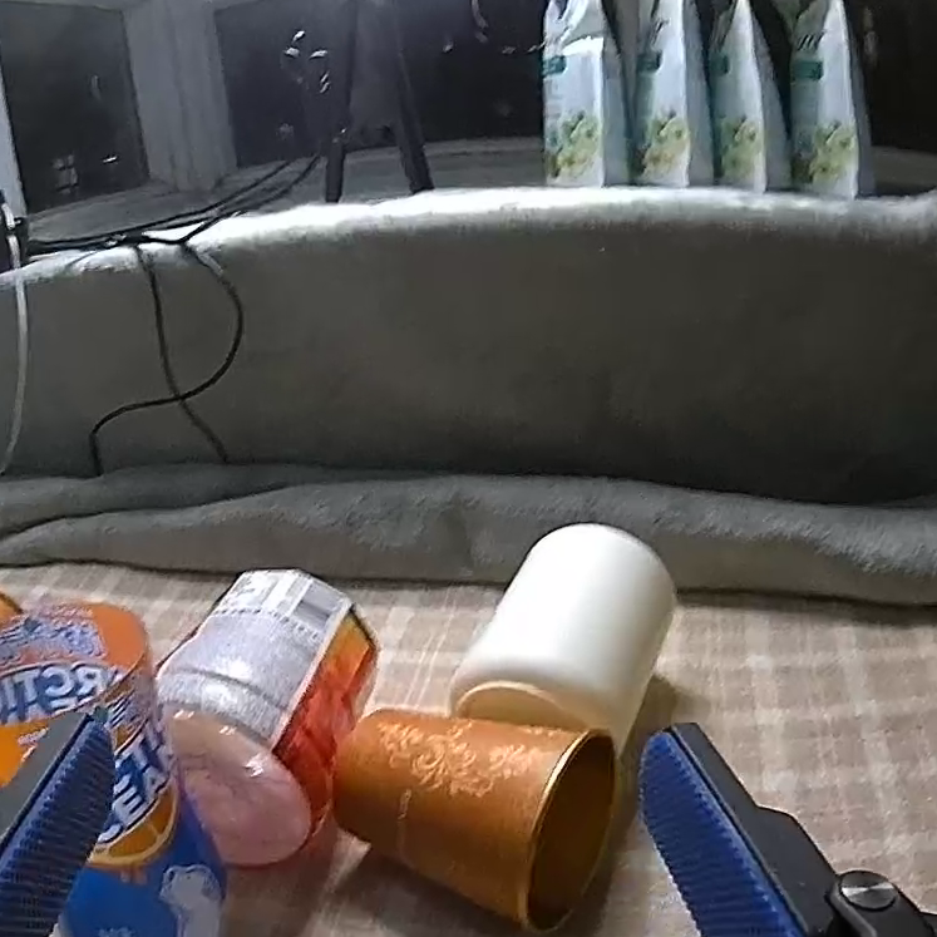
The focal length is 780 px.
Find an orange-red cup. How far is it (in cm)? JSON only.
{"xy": [502, 813], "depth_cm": 21.2}
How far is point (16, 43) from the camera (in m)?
0.78
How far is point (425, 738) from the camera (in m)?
0.25
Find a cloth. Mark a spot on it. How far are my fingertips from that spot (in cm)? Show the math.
Where the fingertips would meet: at (377, 736), depth ~ 12.9 cm
Cloth: at (445, 529), depth ~ 41.4 cm
Ahead = object depth - fingertip depth = 41.4 - 12.9 = 28.5 cm
Right of the fingertips ~ 3.9 cm
Down from the fingertips ~ -3.3 cm
Distance = sqrt(ahead**2 + right**2 + down**2) = sqrt(28.5**2 + 3.9**2 + (-3.3)**2) = 29.0 cm
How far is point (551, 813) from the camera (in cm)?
25.2
